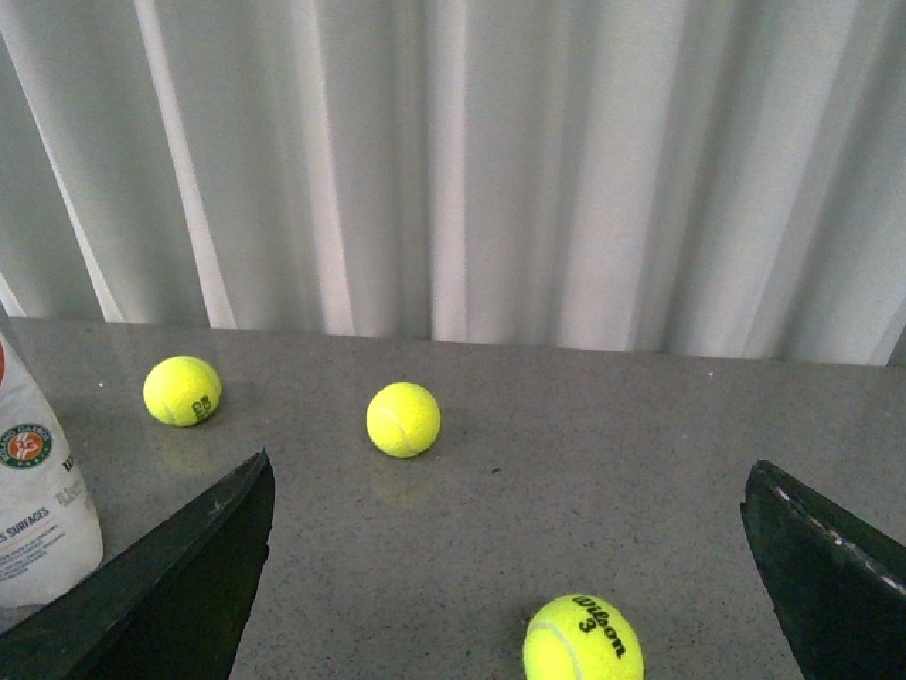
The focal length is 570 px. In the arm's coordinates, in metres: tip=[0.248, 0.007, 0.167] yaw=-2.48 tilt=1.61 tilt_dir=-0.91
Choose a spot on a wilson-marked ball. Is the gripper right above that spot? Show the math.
Wilson-marked ball: at (581, 642)
Going straight down, the gripper lands: below the image
Gap right in the image ~ 0.054 m
Gap up in the image ~ 0.115 m
Image right, in the arm's axes = (cos(yaw), sin(yaw)) = (cos(-2.48), sin(-2.48)) = (-0.789, -0.614)
Image up, in the arm's axes = (-sin(yaw), cos(yaw)) = (0.614, -0.789)
Move = gap right * image right + gap up * image up = 0.054 * (-0.789, -0.614) + 0.115 * (0.614, -0.789) = (0.028, -0.124) m
Target = tip + move = (0.248, 0.007) + (0.028, -0.124) = (0.276, -0.117) m
Length of the move = sqrt(0.028**2 + (-0.124)**2) = 0.127 m
Lined up (within 0.02 m)? 0.127 >= 0.02, so no
